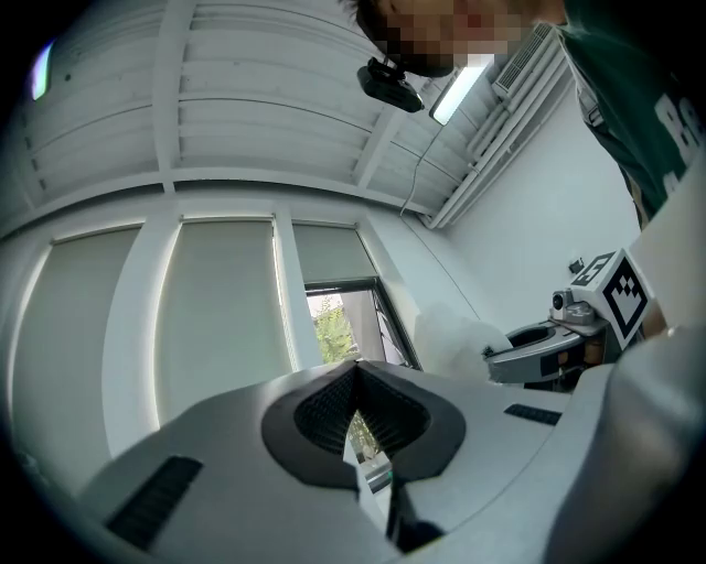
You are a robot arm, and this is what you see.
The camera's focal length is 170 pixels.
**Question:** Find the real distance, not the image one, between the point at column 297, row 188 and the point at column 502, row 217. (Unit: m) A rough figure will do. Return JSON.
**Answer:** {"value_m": 2.5}

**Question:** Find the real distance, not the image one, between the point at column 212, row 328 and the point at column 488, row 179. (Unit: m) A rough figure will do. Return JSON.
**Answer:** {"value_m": 3.1}

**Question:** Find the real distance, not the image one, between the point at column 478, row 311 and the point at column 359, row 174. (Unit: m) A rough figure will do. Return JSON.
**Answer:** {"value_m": 1.8}

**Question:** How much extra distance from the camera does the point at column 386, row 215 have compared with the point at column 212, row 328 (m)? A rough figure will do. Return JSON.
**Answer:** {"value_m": 1.1}

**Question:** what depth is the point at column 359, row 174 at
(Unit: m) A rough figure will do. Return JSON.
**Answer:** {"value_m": 1.4}

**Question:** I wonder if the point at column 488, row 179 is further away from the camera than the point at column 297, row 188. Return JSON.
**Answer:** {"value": true}

